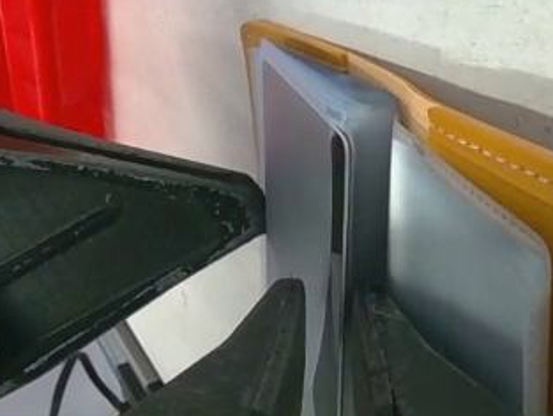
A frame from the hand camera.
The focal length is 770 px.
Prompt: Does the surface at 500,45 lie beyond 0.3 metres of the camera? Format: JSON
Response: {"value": false}

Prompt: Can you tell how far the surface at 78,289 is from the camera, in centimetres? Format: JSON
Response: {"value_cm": 19.4}

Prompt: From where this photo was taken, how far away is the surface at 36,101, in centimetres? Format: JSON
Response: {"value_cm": 40.0}

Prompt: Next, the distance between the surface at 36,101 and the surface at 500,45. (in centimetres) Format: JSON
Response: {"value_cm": 32.3}

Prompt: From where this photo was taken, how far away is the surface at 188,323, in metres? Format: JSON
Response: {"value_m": 0.390}

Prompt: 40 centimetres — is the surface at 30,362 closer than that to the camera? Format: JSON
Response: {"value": true}

